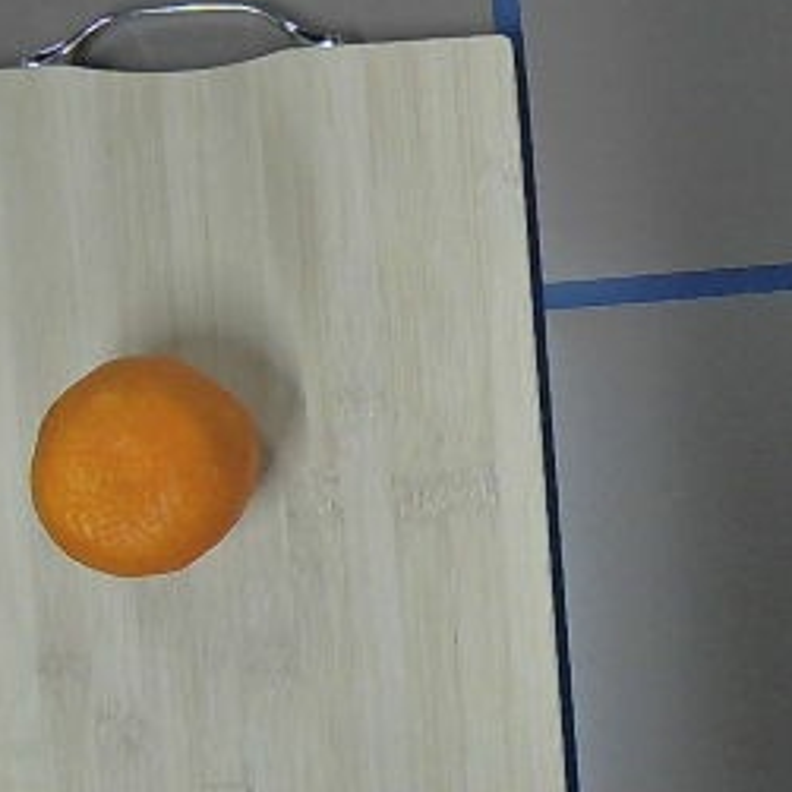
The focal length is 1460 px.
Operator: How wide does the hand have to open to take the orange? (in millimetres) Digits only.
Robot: 69
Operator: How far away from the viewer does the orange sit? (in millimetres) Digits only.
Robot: 465
